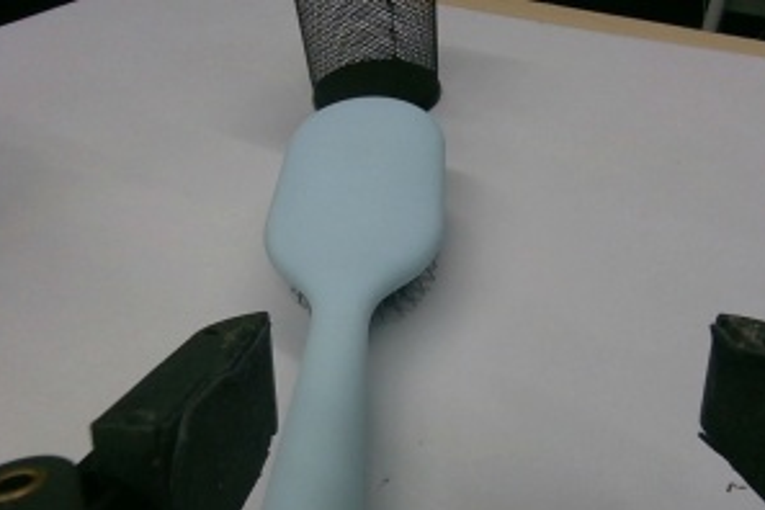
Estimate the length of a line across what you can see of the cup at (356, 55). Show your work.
Real span ~ 7.4 cm
Opposite edges: (307, 55), (436, 55)
Apparent span = 436 - 307 = 129 px
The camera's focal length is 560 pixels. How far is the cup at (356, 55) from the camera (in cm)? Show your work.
Depth = focal length * real span / apparent span = 560 * 7.4 / 129 = 32.1 cm
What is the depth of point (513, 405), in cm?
19.7
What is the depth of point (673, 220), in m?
0.262
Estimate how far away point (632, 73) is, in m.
0.367
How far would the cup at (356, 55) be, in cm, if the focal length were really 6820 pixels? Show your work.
Depth = focal length * real span / apparent span = 6820 * 7.4 / 129 = 391.2 cm
